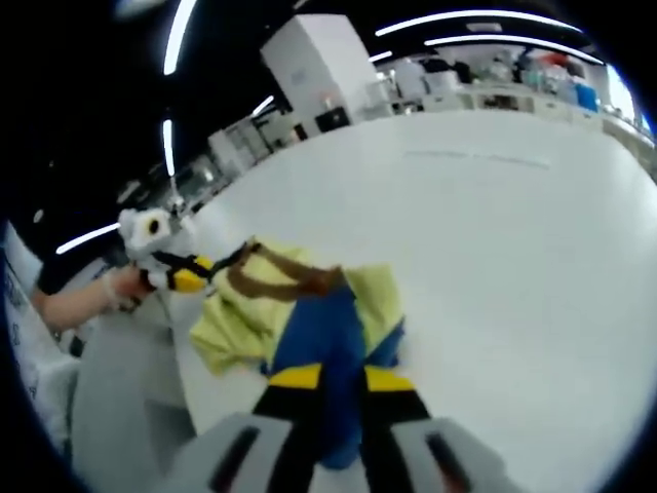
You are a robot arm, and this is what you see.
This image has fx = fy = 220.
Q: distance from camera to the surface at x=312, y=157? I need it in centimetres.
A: Approx. 72.4 cm.
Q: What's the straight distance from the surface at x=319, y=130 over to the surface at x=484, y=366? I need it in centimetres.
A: Approx. 321.2 cm.
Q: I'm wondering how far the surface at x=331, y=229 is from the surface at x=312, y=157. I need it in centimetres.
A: Approx. 55.7 cm.
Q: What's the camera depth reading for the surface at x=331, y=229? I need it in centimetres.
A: Approx. 30.0 cm.
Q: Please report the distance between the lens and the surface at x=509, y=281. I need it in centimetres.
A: Approx. 13.5 cm.
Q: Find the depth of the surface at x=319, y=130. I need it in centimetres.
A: Approx. 261.4 cm.
